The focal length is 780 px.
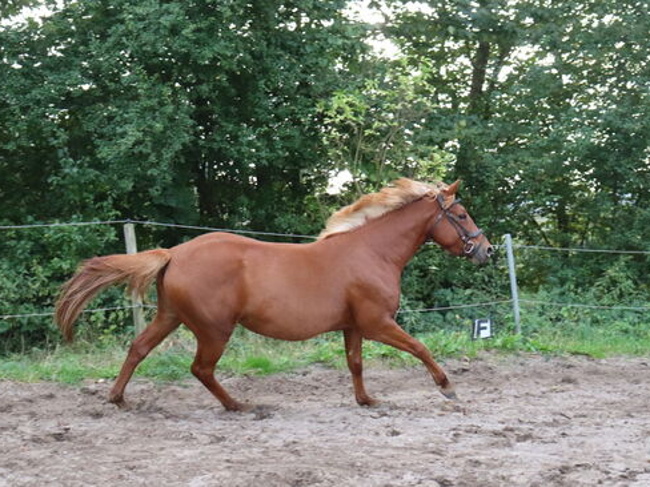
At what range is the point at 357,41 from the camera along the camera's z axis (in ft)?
39.3

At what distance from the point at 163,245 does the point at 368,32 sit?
477 centimetres

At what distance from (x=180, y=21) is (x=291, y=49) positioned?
2.07 m

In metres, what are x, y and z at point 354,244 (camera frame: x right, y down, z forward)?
(0.24, 0.01, 6.22)

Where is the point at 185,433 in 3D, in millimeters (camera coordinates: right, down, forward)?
(-926, 1263, 5218)

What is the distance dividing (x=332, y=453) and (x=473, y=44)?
1270 cm

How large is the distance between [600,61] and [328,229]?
9.11 meters

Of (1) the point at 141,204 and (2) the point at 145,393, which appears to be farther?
(1) the point at 141,204

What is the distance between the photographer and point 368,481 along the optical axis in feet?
13.2

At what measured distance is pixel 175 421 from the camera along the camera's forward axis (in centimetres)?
569

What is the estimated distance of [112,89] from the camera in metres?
11.2

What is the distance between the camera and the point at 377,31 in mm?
13482

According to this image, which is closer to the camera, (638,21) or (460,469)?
(460,469)

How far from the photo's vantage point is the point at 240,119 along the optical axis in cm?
1217

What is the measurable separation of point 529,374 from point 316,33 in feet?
21.4

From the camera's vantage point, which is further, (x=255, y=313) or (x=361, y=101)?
(x=361, y=101)

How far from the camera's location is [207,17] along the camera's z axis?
35.9 ft

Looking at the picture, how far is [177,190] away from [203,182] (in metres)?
0.99

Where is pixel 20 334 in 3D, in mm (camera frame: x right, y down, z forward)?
(-4239, 1271, 10950)

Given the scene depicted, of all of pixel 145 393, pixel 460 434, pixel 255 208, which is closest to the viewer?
pixel 460 434

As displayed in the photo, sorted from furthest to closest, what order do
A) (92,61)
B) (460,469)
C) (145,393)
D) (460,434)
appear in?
(92,61), (145,393), (460,434), (460,469)

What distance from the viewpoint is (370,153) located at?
468 inches

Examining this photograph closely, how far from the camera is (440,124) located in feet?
42.9
